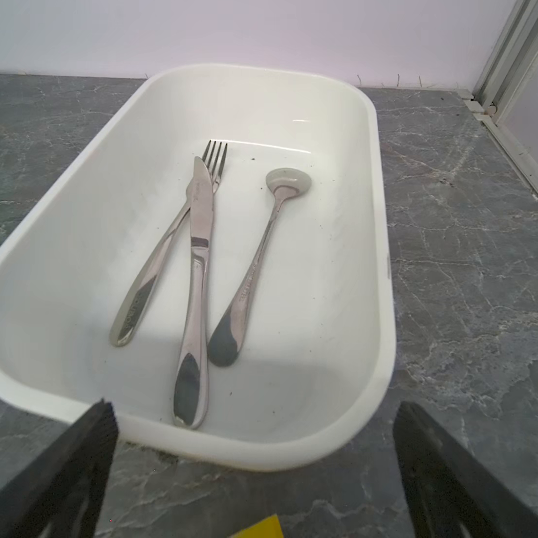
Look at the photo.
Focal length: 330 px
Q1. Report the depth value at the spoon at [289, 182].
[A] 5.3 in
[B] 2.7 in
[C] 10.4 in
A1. [C]

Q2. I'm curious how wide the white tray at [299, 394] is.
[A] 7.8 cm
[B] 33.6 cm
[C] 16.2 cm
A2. [C]

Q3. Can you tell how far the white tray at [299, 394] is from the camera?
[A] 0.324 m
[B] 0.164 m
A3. [B]

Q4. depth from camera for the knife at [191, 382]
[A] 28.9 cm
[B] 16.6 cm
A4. [B]

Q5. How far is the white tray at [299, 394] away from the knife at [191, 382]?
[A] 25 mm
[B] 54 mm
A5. [B]

